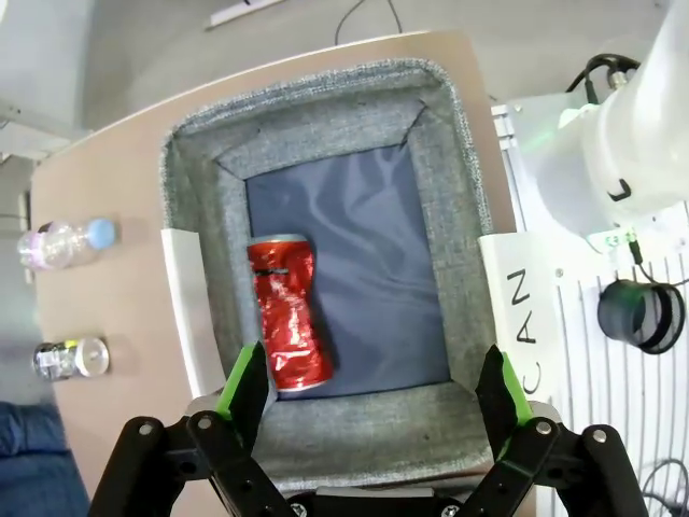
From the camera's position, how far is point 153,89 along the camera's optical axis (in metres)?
1.406

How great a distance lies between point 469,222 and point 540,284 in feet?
0.246

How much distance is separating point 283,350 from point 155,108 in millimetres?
312

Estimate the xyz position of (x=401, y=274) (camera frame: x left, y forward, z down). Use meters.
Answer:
(-0.048, 0.331, 0.008)

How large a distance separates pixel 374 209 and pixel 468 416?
19.5cm

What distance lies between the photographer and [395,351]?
33.2cm

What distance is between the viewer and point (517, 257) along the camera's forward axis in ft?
0.802

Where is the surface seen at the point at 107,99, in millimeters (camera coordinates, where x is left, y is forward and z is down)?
(1105, 1466, -768)

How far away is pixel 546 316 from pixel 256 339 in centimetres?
24.7

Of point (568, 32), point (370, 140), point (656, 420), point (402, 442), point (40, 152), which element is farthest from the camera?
point (40, 152)

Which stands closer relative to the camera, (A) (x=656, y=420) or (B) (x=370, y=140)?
(B) (x=370, y=140)

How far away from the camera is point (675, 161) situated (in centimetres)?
19.7

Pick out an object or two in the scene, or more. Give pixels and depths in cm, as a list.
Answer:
- small plastic bottle (65, 242): 37.0 cm
- dark can (70, 359): 35.9 cm
- red can (285, 312): 31.0 cm

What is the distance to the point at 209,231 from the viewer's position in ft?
1.093

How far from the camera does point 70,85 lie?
146.4 cm

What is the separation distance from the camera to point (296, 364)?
1.002 ft

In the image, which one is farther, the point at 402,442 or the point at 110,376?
the point at 110,376

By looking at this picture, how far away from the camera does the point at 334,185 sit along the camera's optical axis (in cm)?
34.2
